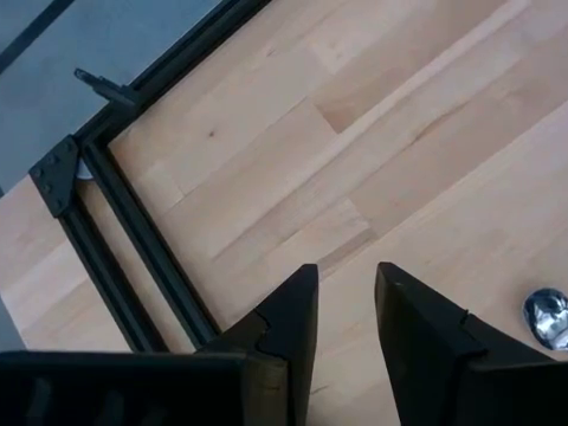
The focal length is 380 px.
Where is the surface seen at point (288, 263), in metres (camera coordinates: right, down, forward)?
(0.004, 0.045, 0.343)

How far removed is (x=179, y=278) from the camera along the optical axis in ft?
1.159

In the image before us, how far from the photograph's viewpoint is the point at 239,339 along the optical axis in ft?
0.207

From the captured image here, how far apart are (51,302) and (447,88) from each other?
436 mm

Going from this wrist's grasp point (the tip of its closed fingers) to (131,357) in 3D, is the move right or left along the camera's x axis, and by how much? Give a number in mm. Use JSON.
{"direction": "left", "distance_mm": 31}

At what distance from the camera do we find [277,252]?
0.347 meters

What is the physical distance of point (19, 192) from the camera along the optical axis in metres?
0.428

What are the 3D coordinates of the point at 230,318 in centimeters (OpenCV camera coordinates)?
(-4.9, 9.7, 35.4)

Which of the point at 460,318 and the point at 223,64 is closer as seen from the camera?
the point at 460,318

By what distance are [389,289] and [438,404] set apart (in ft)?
0.092

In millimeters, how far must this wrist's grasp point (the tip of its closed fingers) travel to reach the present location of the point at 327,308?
231

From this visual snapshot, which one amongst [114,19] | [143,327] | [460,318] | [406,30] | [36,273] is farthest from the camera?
[114,19]

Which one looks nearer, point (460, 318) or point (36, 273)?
point (460, 318)

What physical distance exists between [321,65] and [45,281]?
35.4 cm

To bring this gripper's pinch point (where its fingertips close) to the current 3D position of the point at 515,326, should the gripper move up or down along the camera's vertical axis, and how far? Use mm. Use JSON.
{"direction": "down", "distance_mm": 68}

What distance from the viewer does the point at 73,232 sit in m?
0.388

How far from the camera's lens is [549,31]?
298mm

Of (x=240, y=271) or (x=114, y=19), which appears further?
(x=114, y=19)

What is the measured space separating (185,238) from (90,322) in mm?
129

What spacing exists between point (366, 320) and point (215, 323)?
0.137 m

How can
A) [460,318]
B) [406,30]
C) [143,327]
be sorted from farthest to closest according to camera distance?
[143,327] > [406,30] > [460,318]

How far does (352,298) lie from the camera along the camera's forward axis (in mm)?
325

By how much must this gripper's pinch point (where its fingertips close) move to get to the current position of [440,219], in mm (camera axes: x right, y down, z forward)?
(113, -15, 201)

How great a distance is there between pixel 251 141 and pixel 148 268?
15.1cm

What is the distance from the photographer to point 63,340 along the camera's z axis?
1.303 ft

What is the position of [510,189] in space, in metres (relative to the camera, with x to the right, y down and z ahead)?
(0.183, -0.019, 0.297)

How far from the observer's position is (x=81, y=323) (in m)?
0.391
